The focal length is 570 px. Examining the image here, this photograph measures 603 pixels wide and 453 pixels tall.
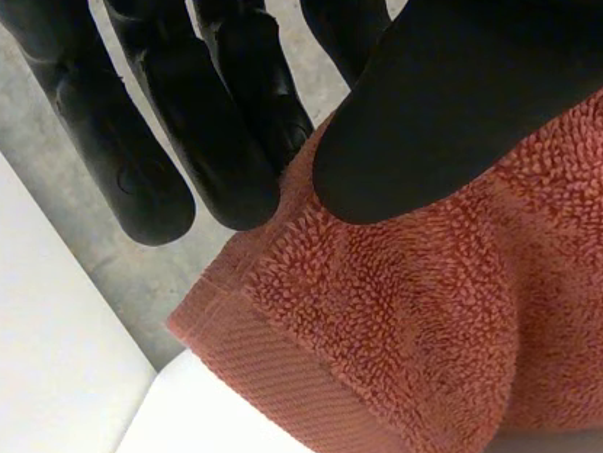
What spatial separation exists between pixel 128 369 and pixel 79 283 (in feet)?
0.354

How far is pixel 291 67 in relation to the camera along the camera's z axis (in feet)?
2.025

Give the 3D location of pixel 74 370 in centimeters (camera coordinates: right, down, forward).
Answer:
(-20.8, 13.3, 52.2)

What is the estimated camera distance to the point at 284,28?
0.610m

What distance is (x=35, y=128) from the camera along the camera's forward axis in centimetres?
62.8

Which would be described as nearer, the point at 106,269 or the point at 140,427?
the point at 140,427

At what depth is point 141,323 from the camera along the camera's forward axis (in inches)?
26.41

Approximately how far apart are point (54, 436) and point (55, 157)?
31.5 centimetres

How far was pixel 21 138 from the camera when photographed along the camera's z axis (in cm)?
62.9

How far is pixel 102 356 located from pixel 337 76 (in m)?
0.384

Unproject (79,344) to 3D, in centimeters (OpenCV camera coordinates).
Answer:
(-21.6, 11.5, 55.4)

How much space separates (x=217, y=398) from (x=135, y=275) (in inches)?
9.06

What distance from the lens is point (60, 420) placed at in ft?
1.526

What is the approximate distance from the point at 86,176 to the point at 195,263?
155 millimetres

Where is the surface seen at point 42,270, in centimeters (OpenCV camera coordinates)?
(-25.8, 4.4, 56.9)

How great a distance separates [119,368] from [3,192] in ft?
0.711

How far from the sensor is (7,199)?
58.5 cm

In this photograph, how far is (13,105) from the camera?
24.52 inches

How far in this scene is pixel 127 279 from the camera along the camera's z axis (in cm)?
66.1
